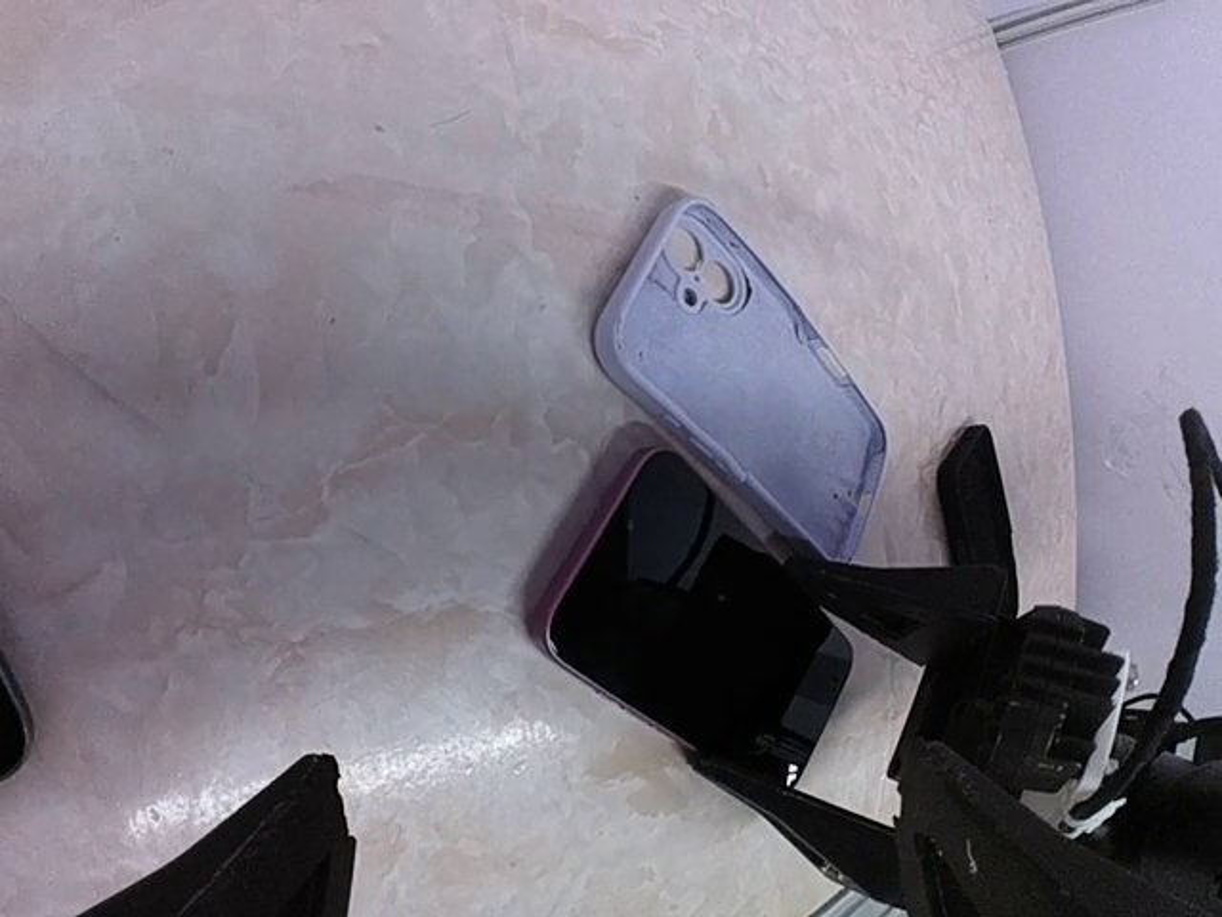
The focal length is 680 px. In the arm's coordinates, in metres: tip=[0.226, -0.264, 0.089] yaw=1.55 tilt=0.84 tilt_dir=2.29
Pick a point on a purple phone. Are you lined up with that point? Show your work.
Purple phone: pixel (673, 612)
Where the gripper would land if lowered vertically: (409, 684)
Error right in the picture ≈ 0.082 m
Error up in the picture ≈ 0.012 m
Picture right, in the arm's axes = (cos(yaw), sin(yaw)) = (cos(1.55), sin(1.55)) = (0.021, 1.000)
Picture up, in the arm's axes = (-sin(yaw), cos(yaw)) = (-1.000, 0.021)
Move = error right × picture right + error up × picture up = 0.082 × (0.021, 1.000) + 0.012 × (-1.000, 0.021) = (-0.010, 0.082) m
Target = tip + move = (0.226, -0.264) + (-0.010, 0.082) = (0.216, -0.182) m
Length of the move = √((-0.010)² + 0.082²) = 0.083 m
Lined up (within 0.02 m)? 0.083 ≥ 0.02, so no
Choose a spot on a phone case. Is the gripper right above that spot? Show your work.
Phone case: pixel (701, 335)
Where the gripper would land if lowered vertically: (409, 684)
Error right in the picture ≈ 0.103 m
Error up in the picture ≈ 0.101 m
Picture right, in the arm's axes = (cos(yaw), sin(yaw)) = (cos(1.55), sin(1.55)) = (0.021, 1.000)
Picture up, in the arm's axes = (-sin(yaw), cos(yaw)) = (-1.000, 0.021)
Move = error right × picture right + error up × picture up = 0.103 × (0.021, 1.000) + 0.101 × (-1.000, 0.021) = (-0.099, 0.105) m
Target = tip + move = (0.226, -0.264) + (-0.099, 0.105) = (0.127, -0.159) m
Length of the move = √((-0.099)² + 0.105²) = 0.144 m
Lined up (within 0.02 m)? 0.144 ≥ 0.02, so no
